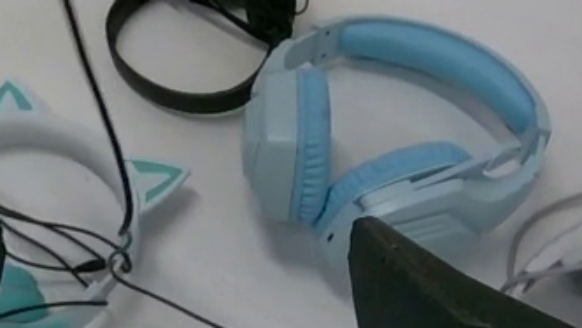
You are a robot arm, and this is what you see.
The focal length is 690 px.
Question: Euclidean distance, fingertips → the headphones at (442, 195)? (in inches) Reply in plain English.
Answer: The separation between the fingertips and the headphones at (442, 195) measures 11.5 in.

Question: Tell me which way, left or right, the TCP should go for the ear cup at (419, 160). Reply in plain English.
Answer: The ear cup at (419, 160) lies to the gripper's right.

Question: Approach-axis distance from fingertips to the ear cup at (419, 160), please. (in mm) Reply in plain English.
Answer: Along the gripper's pointing direction, the ear cup at (419, 160) lies ahead of the fingertips by 178 mm.

